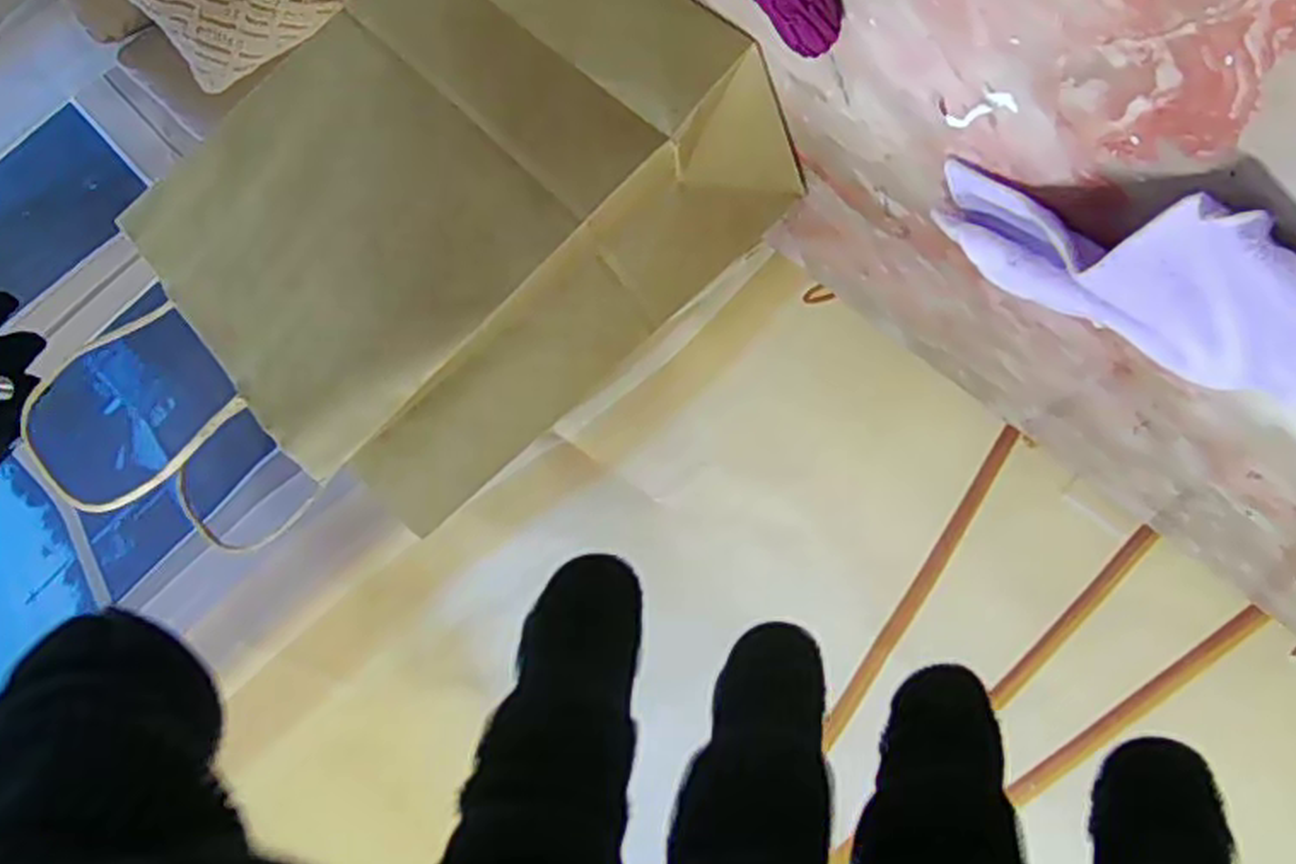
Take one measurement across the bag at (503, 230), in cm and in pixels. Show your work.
True size ≈ 23.3 cm
Edge pixels: (323, 28), (624, 365)
Size in the image = √((624 − 323)² + (365 − 28)²) = 452 px
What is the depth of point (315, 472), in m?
0.40
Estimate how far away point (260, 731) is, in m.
0.61
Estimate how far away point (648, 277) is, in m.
0.46
